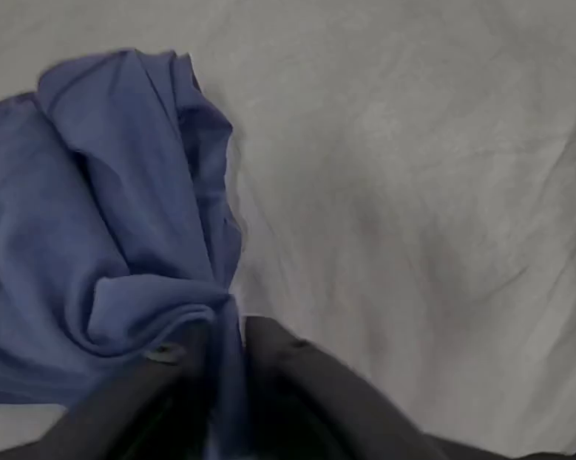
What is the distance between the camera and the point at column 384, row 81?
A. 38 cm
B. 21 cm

B. 21 cm

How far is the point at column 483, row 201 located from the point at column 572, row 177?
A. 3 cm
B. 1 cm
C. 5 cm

C. 5 cm

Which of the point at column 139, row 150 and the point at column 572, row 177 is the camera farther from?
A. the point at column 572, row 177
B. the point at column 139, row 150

A. the point at column 572, row 177

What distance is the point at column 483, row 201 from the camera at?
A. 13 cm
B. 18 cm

B. 18 cm

